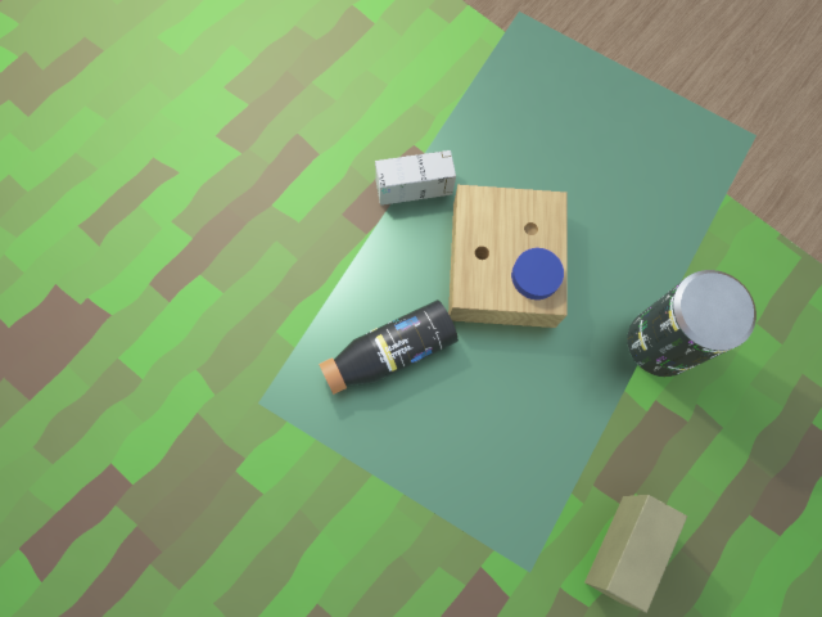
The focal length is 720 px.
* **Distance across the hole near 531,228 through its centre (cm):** 1.3
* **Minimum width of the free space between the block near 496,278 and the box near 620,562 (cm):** 16.3
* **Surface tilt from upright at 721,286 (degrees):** 90
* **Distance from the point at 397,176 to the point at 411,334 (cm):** 15.3
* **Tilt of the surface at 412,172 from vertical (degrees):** 90
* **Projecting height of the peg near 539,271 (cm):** 1.4
